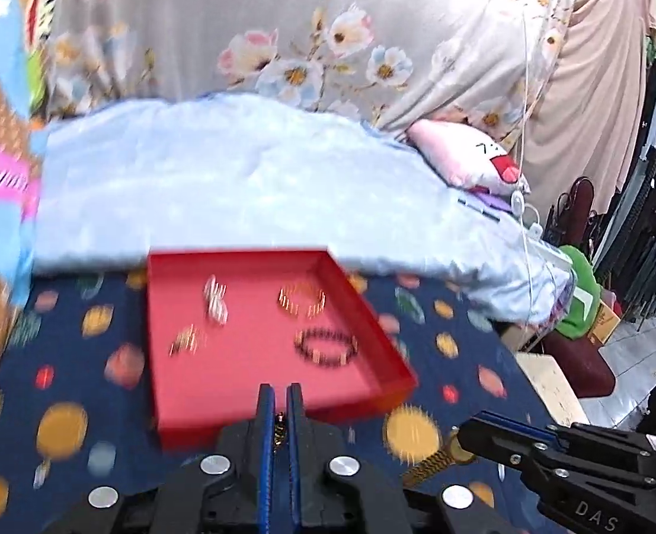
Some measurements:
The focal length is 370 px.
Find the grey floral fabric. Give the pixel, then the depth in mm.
(280, 3), 886 millimeters
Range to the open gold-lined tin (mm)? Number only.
open gold-lined tin not found
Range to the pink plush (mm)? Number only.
1086
